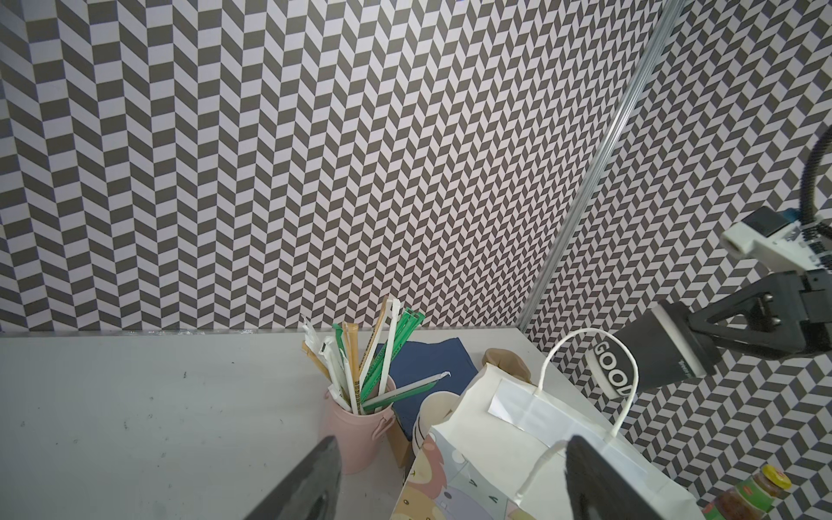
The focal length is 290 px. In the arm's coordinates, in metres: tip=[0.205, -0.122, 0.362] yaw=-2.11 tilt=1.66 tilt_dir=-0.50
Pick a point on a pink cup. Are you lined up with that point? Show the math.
Pink cup: at (356, 430)
Where the gripper would land, going straight down: below the picture
Gap right in the picture ≈ -0.029 m
Gap up in the picture ≈ 0.224 m
Picture right, in the arm's axes = (cos(yaw), sin(yaw)) = (cos(-2.11), sin(-2.11)) = (-0.513, -0.858)
Picture up, in the arm's axes = (-sin(yaw), cos(yaw)) = (0.858, -0.513)
Move = gap right · picture right + gap up · picture up = -0.029 · (-0.513, -0.858) + 0.224 · (0.858, -0.513) = (0.207, -0.090) m
Target = tip + move = (0.205, -0.122) + (0.207, -0.090) = (0.412, -0.212) m
Distance to move = √(0.207² + (-0.090)²) = 0.226 m
Lined up (within 0.02 m)? 0.226 ≥ 0.02, so no
